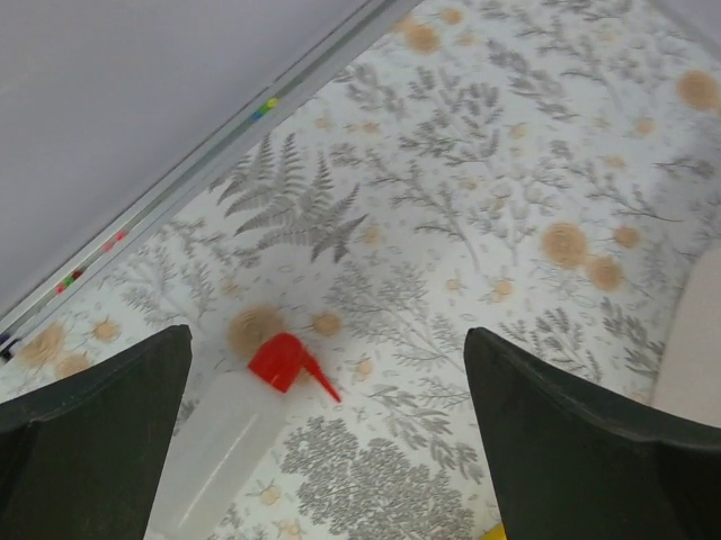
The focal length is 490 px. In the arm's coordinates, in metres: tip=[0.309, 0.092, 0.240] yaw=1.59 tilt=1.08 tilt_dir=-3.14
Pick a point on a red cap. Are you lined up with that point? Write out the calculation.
Red cap: at (282, 357)
Going straight down, the gripper lands at: (321, 360)
Error right in the picture ≈ -0.028 m
Error up in the picture ≈ 0.001 m
Picture right, in the arm's axes = (cos(yaw), sin(yaw)) = (cos(1.59), sin(1.59)) = (-0.019, 1.000)
Picture up, in the arm's axes = (-sin(yaw), cos(yaw)) = (-1.000, -0.019)
Move = error right × picture right + error up × picture up = -0.028 × (-0.019, 1.000) + 0.001 × (-1.000, -0.019) = (0.000, -0.028) m
Target = tip + move = (0.309, 0.092) + (0.000, -0.028) = (0.309, 0.064) m
Length of the move = √(0.000² + (-0.028)²) = 0.028 m
Lined up (within 0.02 m)? 0.028 ≥ 0.02, so no
